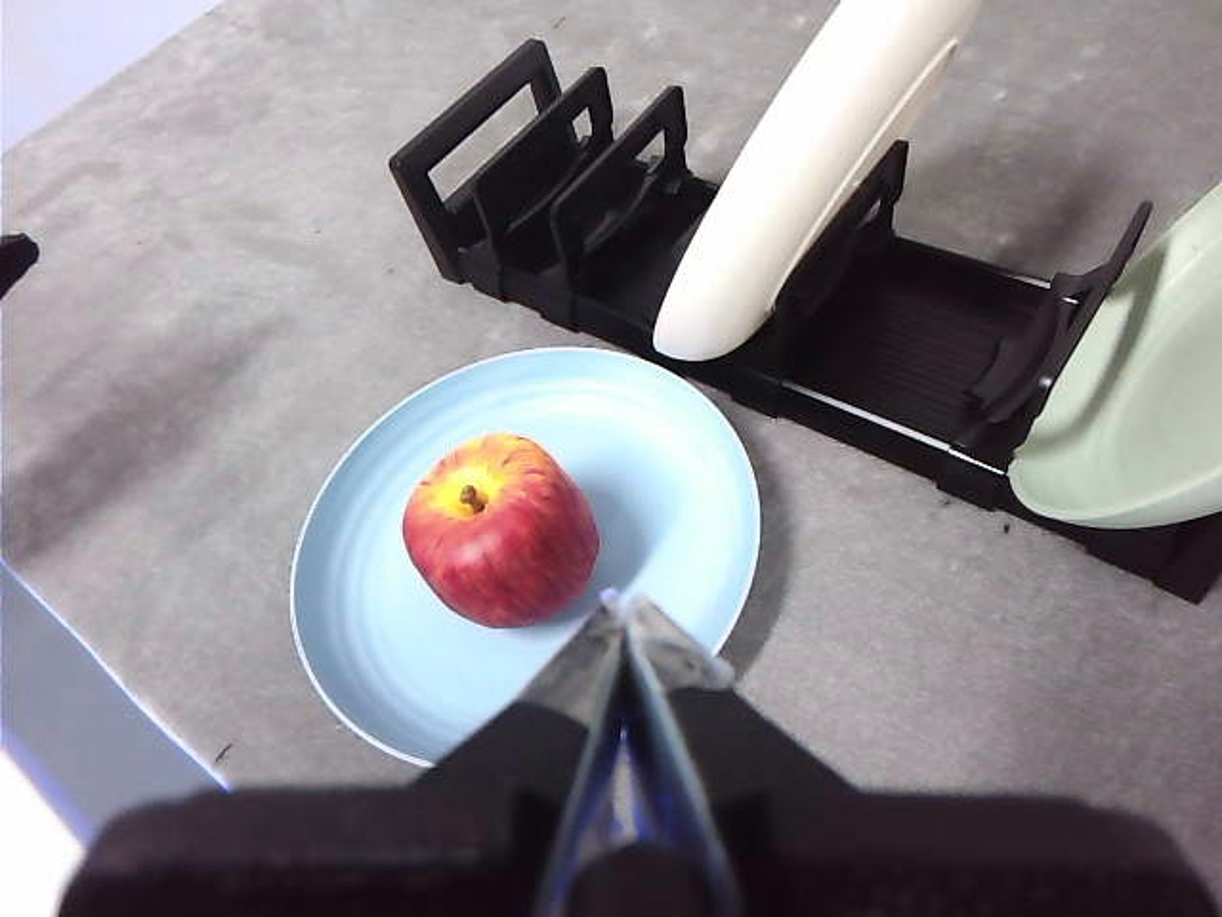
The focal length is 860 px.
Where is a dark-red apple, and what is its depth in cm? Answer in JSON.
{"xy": [499, 532], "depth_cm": 30.3}
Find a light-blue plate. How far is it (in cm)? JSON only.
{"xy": [661, 461], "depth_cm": 38.8}
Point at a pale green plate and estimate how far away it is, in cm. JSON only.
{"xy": [1138, 413], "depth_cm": 33.4}
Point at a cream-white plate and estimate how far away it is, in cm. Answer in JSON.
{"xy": [810, 163], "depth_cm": 26.0}
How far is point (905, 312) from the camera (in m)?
0.415
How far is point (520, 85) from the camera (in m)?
0.475
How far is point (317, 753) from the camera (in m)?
0.345
